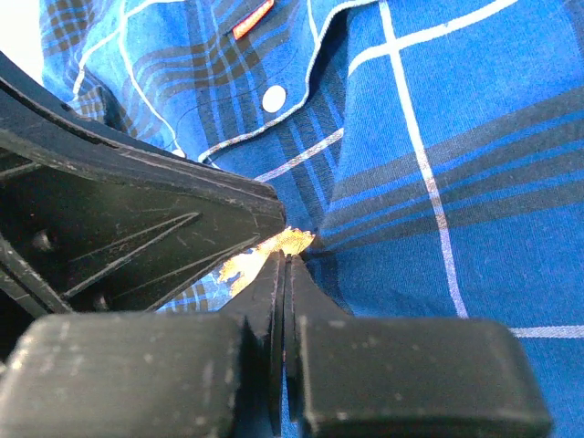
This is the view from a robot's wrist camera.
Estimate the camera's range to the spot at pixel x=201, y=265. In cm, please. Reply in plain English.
The spot at pixel x=201, y=265 sits about 13.3 cm away.
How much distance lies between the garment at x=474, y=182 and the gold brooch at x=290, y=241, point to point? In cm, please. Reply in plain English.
~7.1 cm
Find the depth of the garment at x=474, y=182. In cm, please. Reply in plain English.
11.2 cm or so.
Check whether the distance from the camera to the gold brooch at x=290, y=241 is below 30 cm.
yes
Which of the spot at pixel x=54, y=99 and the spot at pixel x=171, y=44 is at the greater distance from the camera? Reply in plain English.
The spot at pixel x=171, y=44 lies farther out.
